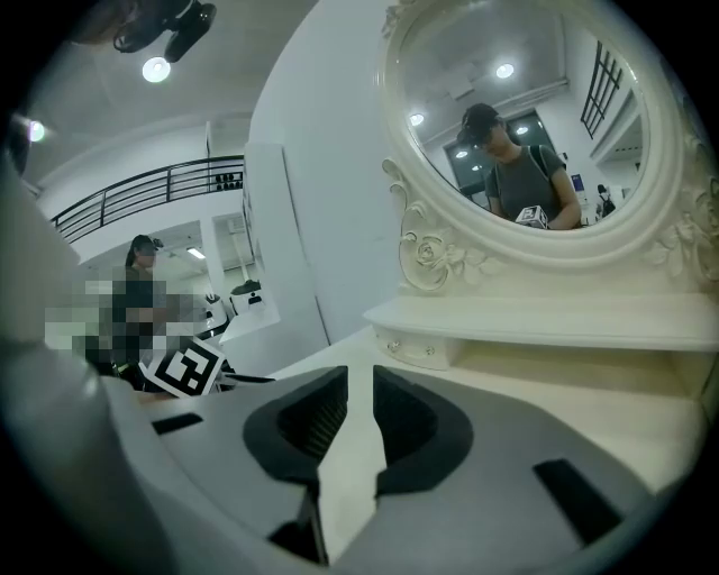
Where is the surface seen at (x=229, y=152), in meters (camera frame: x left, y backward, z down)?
(2.598, -2.357, -2.649)

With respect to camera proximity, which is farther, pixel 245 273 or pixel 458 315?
pixel 245 273

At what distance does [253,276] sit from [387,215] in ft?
9.700

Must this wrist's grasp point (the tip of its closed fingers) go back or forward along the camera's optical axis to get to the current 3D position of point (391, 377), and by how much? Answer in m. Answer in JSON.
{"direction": "back", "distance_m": 0.020}

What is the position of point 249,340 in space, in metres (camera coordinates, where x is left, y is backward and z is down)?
(0.589, -0.792, 0.302)

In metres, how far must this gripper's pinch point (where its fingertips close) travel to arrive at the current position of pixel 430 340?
0.180

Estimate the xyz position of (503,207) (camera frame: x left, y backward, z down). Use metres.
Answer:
(-0.237, -0.215, -0.128)

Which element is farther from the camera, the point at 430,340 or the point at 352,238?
the point at 352,238

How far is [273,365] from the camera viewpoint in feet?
2.807

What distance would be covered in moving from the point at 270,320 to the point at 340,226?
71.5 cm

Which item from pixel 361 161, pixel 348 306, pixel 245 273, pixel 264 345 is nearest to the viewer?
pixel 361 161

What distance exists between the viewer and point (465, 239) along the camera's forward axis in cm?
26.2

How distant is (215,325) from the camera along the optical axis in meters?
1.898

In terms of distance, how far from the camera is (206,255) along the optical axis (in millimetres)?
2102

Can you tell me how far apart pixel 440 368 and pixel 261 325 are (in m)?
0.958

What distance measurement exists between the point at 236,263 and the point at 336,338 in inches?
102.90

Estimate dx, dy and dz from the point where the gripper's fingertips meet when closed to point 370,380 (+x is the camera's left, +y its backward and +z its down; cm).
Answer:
(-2.5, -17.5, 11.9)

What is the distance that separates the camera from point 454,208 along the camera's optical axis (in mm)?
251

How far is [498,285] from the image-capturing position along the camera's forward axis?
238mm

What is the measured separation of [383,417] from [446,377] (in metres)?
0.201

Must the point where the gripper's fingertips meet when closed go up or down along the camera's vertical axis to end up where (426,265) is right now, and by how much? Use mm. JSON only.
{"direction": "up", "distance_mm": 91}

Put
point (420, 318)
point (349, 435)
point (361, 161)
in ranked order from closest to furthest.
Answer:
point (349, 435) → point (420, 318) → point (361, 161)

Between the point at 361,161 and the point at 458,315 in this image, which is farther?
the point at 361,161

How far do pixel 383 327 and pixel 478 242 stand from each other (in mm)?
223

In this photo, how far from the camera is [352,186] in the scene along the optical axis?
0.510 metres

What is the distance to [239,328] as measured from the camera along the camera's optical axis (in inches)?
36.47

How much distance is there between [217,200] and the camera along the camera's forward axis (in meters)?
2.153
